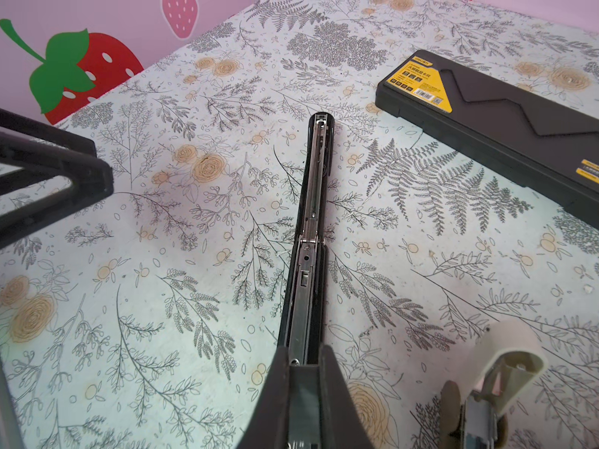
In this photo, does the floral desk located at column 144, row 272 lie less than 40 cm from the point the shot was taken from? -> Yes
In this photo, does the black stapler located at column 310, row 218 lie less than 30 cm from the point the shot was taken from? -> Yes
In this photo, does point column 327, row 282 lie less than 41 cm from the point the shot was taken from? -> Yes
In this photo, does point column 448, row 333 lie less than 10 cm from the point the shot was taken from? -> No
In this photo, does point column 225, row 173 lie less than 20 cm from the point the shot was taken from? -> No
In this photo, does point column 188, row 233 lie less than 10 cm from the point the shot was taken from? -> No
